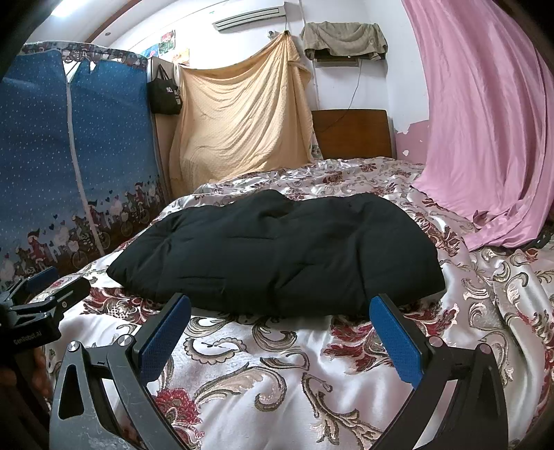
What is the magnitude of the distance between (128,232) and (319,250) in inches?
47.47

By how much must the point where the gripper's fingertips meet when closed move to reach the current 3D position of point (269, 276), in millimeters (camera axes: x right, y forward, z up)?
(-11, 107, -11)

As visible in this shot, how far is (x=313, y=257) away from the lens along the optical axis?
0.807 ft

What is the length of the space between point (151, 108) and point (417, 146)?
2.014m

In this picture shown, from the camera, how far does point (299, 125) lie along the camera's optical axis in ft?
5.510

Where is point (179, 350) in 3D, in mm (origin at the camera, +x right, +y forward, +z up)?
(-95, 165, -110)

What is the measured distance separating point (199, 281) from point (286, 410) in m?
0.193

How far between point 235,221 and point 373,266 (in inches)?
7.99

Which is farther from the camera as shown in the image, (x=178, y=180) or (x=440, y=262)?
(x=178, y=180)

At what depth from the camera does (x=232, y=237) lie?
288mm

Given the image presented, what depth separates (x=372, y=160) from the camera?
162.4 cm

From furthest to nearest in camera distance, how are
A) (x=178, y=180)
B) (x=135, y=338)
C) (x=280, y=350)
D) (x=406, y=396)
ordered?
1. (x=178, y=180)
2. (x=280, y=350)
3. (x=406, y=396)
4. (x=135, y=338)

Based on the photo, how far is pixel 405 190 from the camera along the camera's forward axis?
2.265ft

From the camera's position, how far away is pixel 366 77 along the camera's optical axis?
1.462 metres

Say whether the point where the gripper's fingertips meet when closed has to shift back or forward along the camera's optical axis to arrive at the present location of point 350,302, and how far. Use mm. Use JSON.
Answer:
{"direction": "forward", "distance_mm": 86}

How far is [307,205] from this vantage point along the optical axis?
37.4 centimetres

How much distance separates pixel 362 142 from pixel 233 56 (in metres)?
1.488

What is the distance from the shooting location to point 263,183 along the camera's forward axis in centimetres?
106.7

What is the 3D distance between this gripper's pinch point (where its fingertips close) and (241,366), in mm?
78

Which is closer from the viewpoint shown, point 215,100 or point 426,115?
point 426,115

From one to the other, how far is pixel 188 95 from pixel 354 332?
204.5cm

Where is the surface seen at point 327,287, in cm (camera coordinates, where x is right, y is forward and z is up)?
(5.3, 22.3, -5.7)

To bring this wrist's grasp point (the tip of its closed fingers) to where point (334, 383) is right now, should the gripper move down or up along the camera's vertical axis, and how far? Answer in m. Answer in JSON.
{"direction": "down", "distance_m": 0.091}

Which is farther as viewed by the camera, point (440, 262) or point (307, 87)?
point (307, 87)

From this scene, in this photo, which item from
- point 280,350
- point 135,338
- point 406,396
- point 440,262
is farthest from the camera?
point 440,262

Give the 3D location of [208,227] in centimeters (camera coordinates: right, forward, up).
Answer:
(-11.0, 32.3, 1.1)

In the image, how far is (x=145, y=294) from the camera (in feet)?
0.926
